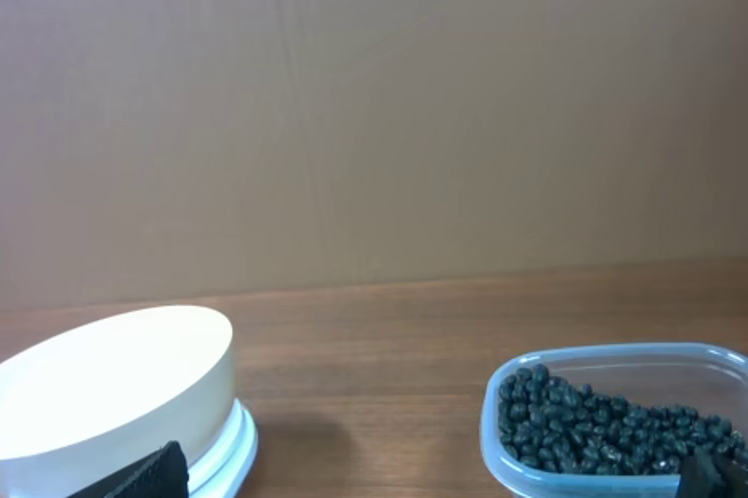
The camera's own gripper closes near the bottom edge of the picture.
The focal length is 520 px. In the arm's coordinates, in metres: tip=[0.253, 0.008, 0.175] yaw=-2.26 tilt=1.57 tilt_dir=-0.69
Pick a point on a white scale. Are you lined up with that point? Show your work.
White scale: at (218, 471)
Spot straight below the gripper: below the image
Offset right in the image ~ -0.169 m
Offset up in the image ~ 0.186 m
Image right, in the arm's axes = (cos(yaw), sin(yaw)) = (cos(-2.26), sin(-2.26)) = (-0.636, -0.772)
Image up, in the arm's axes = (-sin(yaw), cos(yaw)) = (0.772, -0.636)
Move = offset right * image right + offset up * image up = -0.169 * (-0.636, -0.772) + 0.186 * (0.772, -0.636) = (0.251, 0.012) m
Goal = tip + move = (0.253, 0.008) + (0.251, 0.012) = (0.504, 0.020) m
Length of the move = sqrt(0.251**2 + 0.012**2) = 0.251 m
Lined up (within 0.02 m)? 0.251 >= 0.02, so no
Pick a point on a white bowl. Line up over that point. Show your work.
White bowl: at (119, 386)
Spot straight below the gripper: below the image
Offset right in the image ~ -0.269 m
Offset up in the image ~ 0.259 m
Image right, in the arm's axes = (cos(yaw), sin(yaw)) = (cos(-2.26), sin(-2.26)) = (-0.636, -0.772)
Image up, in the arm's axes = (-sin(yaw), cos(yaw)) = (0.772, -0.636)
Move = offset right * image right + offset up * image up = -0.269 * (-0.636, -0.772) + 0.259 * (0.772, -0.636) = (0.371, 0.043) m
Goal = tip + move = (0.253, 0.008) + (0.371, 0.043) = (0.624, 0.051) m
Length of the move = sqrt(0.371**2 + 0.043**2) = 0.373 m
Lined up before the move (within 0.02 m)? 0.373 >= 0.02, so no
